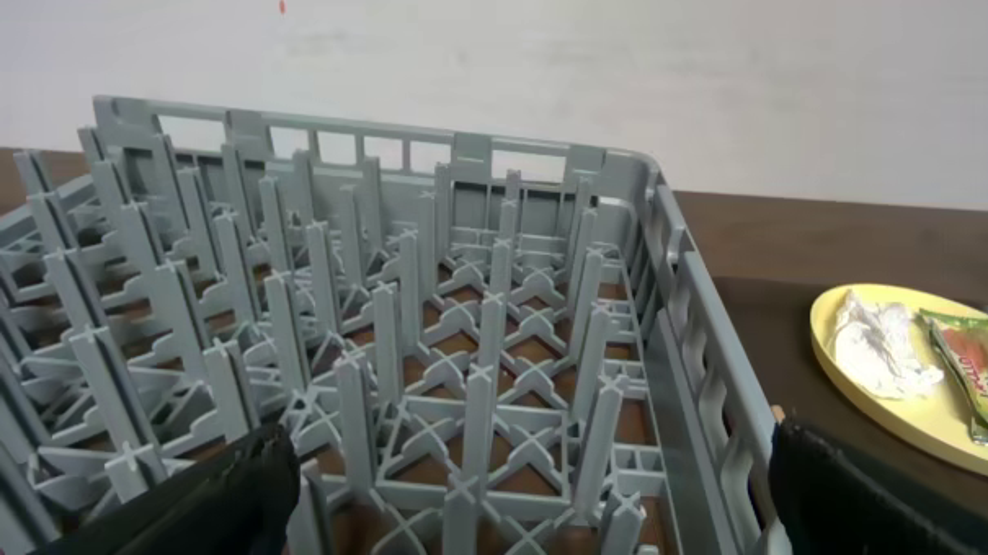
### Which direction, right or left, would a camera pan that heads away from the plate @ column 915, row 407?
left

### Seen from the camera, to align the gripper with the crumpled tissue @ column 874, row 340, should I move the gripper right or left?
right

